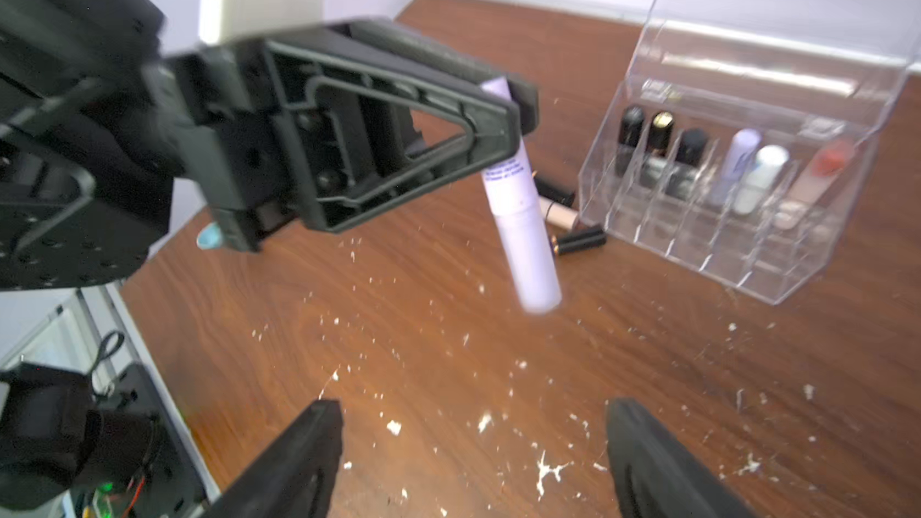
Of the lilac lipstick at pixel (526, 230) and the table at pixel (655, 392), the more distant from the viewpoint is the table.
